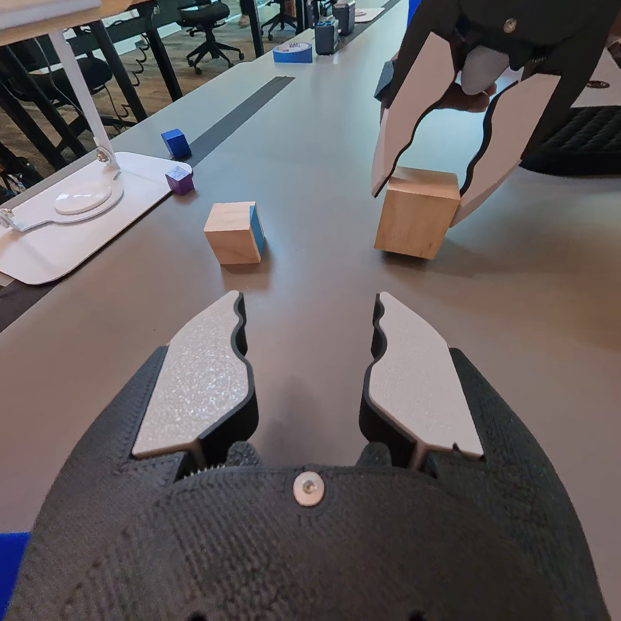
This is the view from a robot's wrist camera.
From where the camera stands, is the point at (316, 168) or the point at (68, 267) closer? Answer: the point at (68, 267)
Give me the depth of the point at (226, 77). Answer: 565 mm
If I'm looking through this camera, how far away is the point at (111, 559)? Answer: 41 mm
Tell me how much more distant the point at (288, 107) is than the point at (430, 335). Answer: 353 mm
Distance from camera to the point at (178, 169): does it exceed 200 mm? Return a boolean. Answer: true
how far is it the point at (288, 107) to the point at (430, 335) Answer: 511 mm
